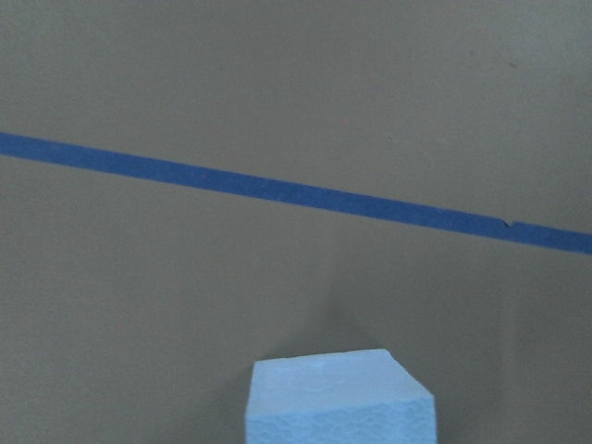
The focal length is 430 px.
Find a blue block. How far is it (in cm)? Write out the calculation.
Position in the image: (352, 397)
Endpoints: (250, 396), (432, 396)
Apparent size = 432 - 250 = 182 px
Real size ≈ 5.9 cm
Distance from the camera = focal length × real size / apparent size = 430 × 5.9 / 182 = 13.9 cm
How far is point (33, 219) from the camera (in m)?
0.192
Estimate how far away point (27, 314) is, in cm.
19.1
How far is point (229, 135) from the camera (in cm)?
19.7
